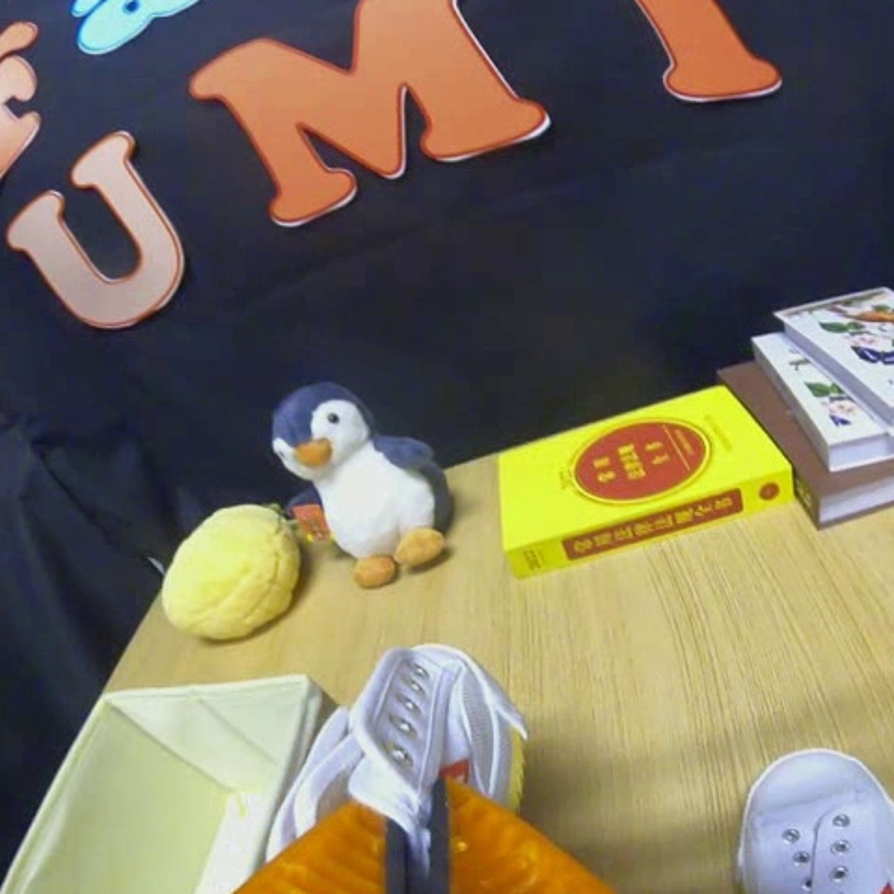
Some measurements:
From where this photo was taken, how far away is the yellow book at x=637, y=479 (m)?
0.509 m

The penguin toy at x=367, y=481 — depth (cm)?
58.6 cm

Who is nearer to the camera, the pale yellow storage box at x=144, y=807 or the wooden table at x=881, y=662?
the wooden table

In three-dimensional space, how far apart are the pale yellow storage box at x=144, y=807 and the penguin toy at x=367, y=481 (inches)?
15.2 in

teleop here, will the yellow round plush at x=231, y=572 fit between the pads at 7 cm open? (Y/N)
N

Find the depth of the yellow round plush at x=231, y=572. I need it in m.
0.603 m

